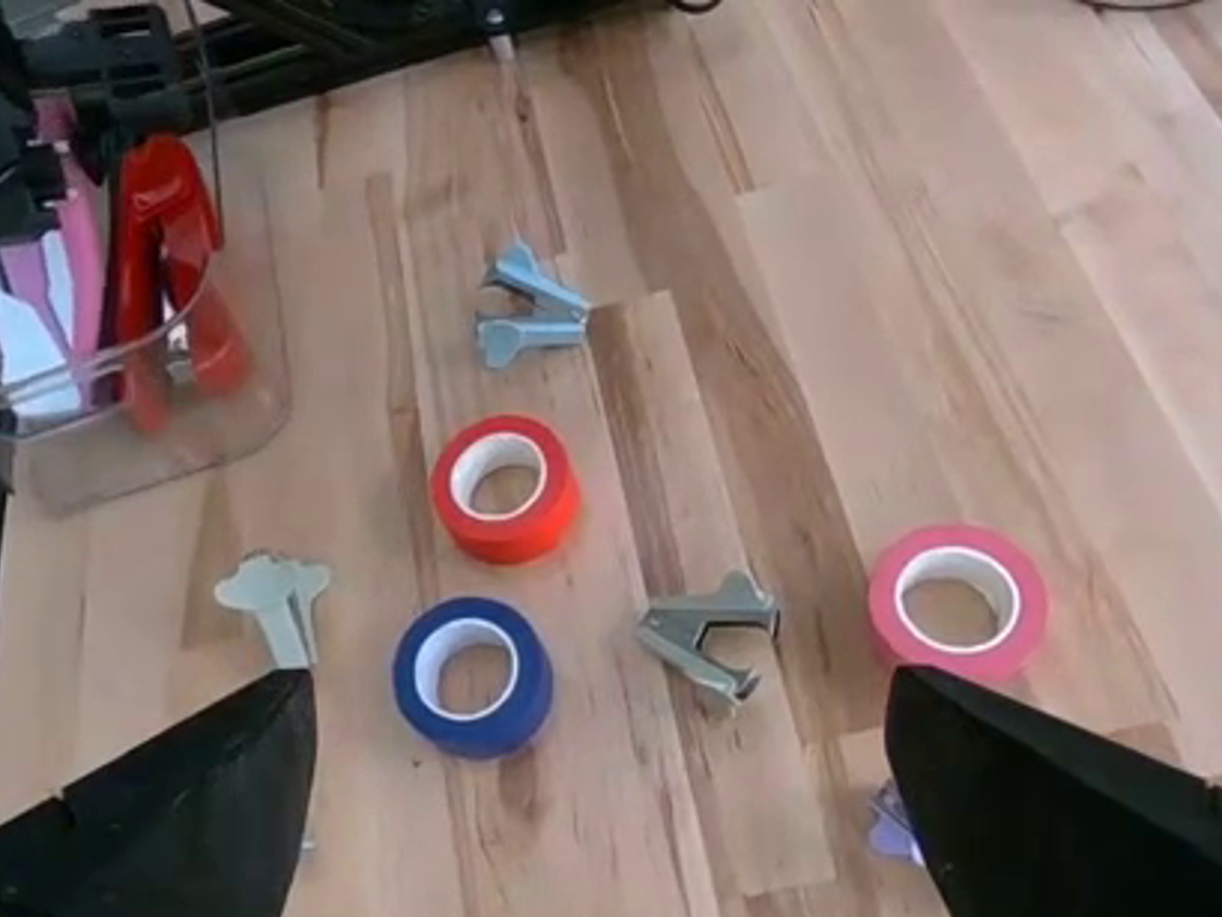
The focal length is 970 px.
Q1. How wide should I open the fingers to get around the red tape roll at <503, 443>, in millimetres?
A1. Approximately 60 millimetres.

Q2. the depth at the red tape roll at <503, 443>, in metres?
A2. About 0.43 metres from the camera.

